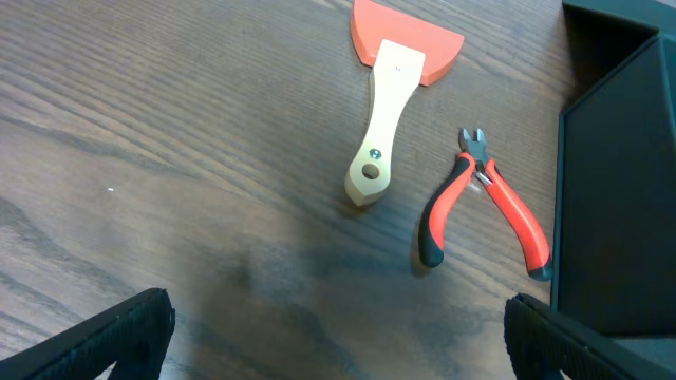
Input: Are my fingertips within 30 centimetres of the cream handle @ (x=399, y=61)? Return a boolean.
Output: True
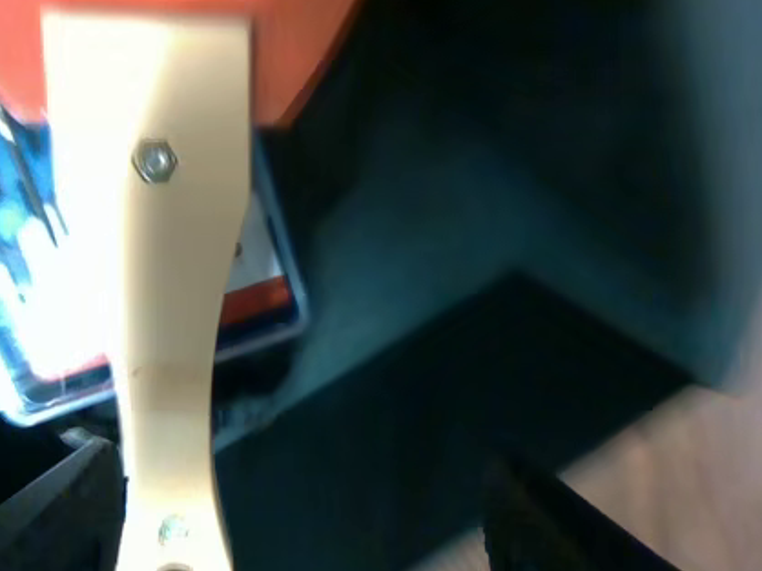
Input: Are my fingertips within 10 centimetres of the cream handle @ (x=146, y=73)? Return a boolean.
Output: True
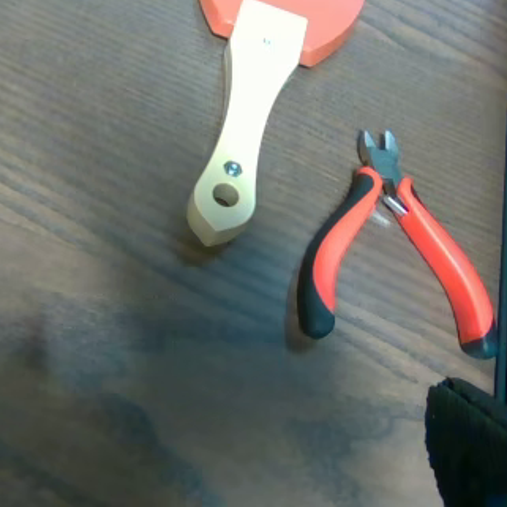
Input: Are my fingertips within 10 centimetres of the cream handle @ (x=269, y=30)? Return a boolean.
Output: False
